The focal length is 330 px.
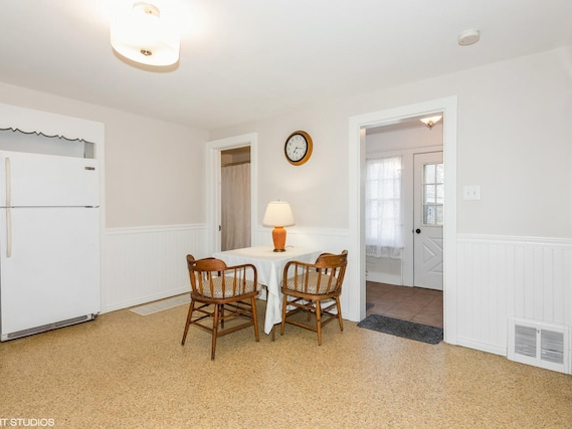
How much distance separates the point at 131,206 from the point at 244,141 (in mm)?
1614

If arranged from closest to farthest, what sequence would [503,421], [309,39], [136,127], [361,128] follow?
[503,421], [309,39], [361,128], [136,127]

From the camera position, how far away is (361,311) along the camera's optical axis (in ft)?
11.3

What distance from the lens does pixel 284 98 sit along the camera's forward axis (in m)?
3.51

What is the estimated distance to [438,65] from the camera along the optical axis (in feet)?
8.73

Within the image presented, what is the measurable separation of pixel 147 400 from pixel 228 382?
50 cm

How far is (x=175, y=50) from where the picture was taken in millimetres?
1919

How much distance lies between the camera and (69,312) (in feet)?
11.1

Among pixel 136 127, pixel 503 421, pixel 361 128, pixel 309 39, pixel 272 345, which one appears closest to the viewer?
pixel 503 421

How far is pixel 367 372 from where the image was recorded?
2.37 meters

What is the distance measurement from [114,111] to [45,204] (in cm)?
132

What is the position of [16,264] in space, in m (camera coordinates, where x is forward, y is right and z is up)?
(3.06, -2.41, -0.45)

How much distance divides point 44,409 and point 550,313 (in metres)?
3.40

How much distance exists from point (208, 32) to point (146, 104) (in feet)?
5.98

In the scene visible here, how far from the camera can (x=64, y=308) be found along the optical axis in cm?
335

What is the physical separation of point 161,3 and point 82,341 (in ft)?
9.16

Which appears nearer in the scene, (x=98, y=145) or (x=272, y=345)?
(x=272, y=345)

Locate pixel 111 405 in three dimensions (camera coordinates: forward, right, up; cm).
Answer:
(204, -105, -115)

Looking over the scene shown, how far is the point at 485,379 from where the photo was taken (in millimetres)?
2240

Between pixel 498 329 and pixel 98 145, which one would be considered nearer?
pixel 498 329

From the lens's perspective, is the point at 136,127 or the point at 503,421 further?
the point at 136,127

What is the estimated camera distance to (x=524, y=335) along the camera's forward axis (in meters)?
2.47

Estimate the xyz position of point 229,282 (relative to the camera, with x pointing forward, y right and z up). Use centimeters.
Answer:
(297, -49, -60)
